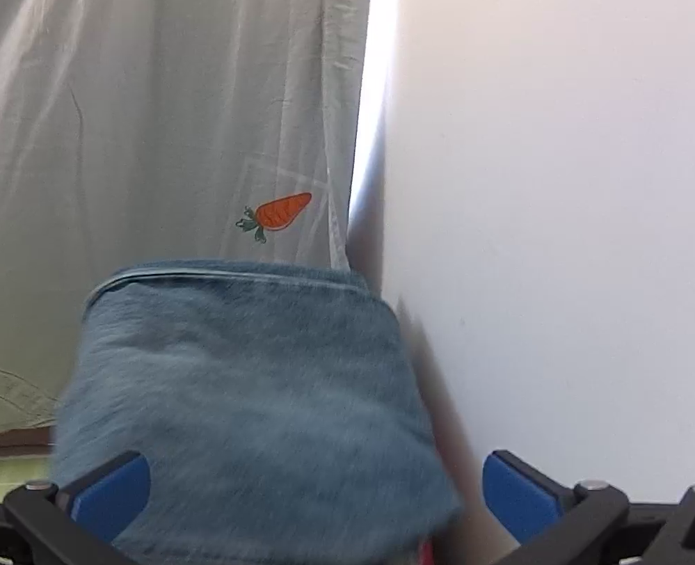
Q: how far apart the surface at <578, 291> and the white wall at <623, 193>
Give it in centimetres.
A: ~6.0 cm
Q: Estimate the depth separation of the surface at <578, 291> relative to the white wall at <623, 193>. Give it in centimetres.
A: ~3.5 cm
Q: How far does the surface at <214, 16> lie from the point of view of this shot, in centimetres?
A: ~37.9 cm
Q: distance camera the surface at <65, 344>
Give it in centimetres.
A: ~44.2 cm
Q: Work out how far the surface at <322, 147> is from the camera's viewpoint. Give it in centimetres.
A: ~44.4 cm
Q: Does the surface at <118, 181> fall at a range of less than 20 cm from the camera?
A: no
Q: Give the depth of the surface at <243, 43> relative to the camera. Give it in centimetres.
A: ~39.3 cm
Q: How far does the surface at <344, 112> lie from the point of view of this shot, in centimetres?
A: ~43.2 cm
